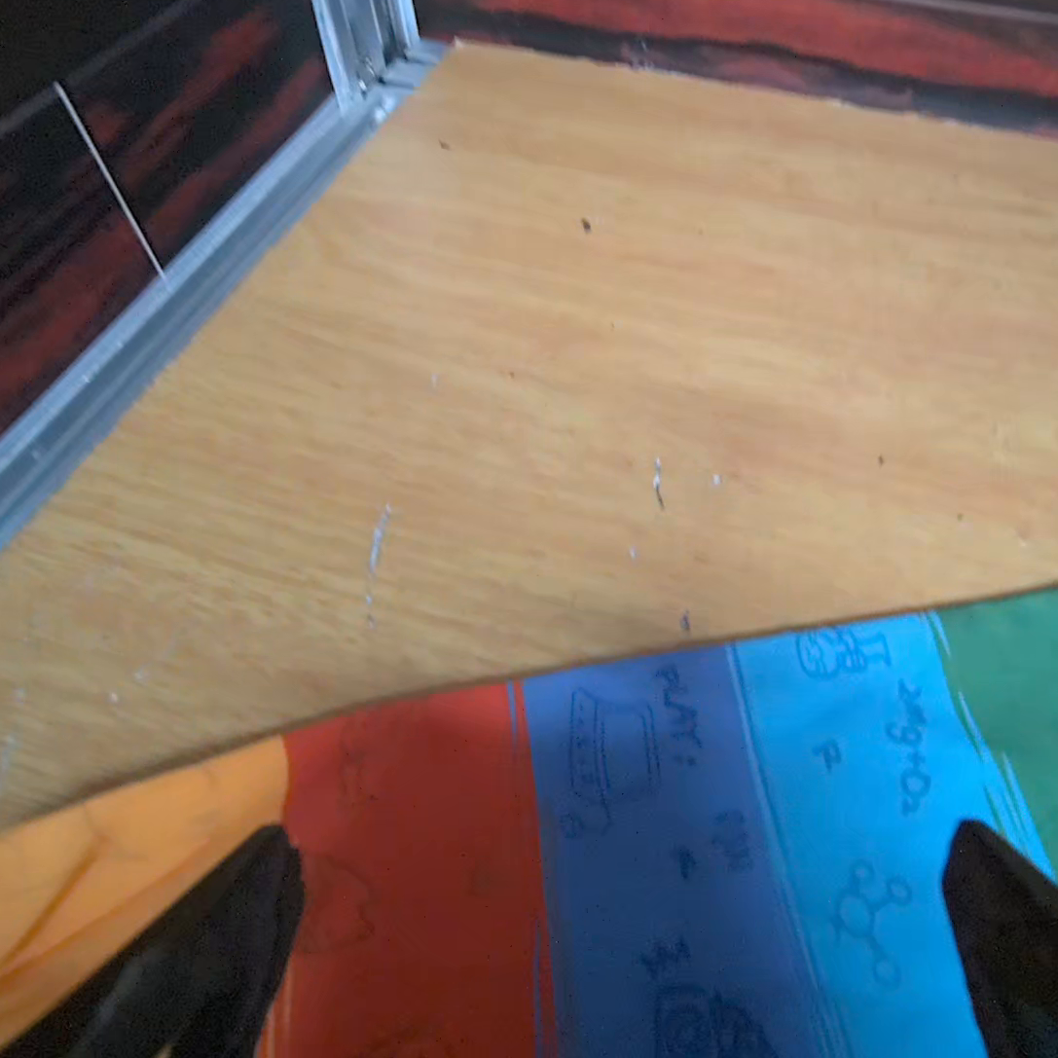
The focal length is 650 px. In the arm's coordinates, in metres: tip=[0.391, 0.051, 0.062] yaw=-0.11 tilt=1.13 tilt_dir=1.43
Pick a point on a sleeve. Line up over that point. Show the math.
Sleeve: pixel (659, 803)
Going straight down, the gripper lands at: (579, 899)
Offset right in the picture ~ 0.018 m
Offset up in the picture ~ 0.017 m
Picture right, in the arm's axes = (cos(yaw), sin(yaw)) = (cos(-0.11), sin(-0.11)) = (0.994, -0.110)
Picture up, in the arm's axes = (-sin(yaw), cos(yaw)) = (0.110, 0.994)
Move = offset right * picture right + offset up * picture up = 0.018 * (0.994, -0.110) + 0.017 * (0.110, 0.994) = (0.020, 0.015) m
Target = tip + move = (0.391, 0.051) + (0.020, 0.015) = (0.411, 0.066) m
Length of the move = sqrt(0.020**2 + 0.015**2) = 0.025 m
Lined up to begin with (within 0.02 m)? 0.025 >= 0.02, so no
